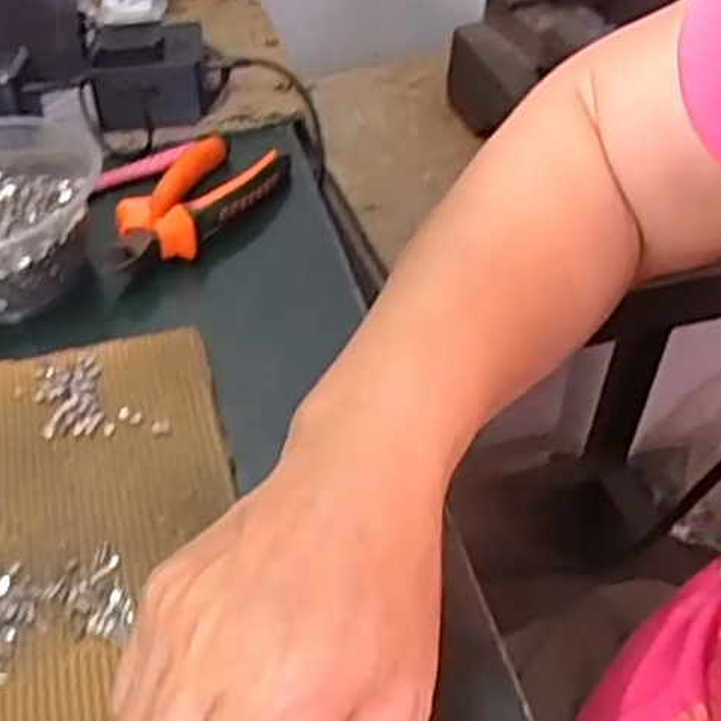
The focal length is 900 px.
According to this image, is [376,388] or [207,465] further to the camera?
[207,465]

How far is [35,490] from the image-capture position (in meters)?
0.377

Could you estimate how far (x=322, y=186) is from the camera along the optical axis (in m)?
0.613

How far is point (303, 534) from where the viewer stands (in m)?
0.241

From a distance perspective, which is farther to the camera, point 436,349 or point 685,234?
point 685,234

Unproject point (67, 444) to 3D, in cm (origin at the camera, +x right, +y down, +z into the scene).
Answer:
(-13.6, 3.9, 39.8)

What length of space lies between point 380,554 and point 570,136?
0.195 metres

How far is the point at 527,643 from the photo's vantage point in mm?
464

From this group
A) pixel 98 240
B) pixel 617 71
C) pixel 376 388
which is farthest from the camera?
pixel 98 240

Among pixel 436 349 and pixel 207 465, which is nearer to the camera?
pixel 436 349

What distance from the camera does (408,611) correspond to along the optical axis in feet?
0.777

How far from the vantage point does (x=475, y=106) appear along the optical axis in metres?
0.630

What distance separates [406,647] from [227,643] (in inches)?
1.88

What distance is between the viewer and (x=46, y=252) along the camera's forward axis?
1.495ft

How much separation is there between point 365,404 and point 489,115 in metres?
0.398

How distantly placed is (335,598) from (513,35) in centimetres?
48.7

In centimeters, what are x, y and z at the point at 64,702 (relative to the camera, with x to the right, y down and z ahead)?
(-10.7, 12.4, 30.5)

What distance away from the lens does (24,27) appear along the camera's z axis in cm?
61.6

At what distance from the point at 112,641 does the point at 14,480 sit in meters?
0.101

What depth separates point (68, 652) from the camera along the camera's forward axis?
318 mm

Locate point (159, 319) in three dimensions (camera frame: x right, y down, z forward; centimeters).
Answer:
(-11.8, -2.4, 51.3)

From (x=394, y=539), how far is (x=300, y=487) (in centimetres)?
3.1

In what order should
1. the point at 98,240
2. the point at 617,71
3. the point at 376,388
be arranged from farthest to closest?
1. the point at 98,240
2. the point at 617,71
3. the point at 376,388
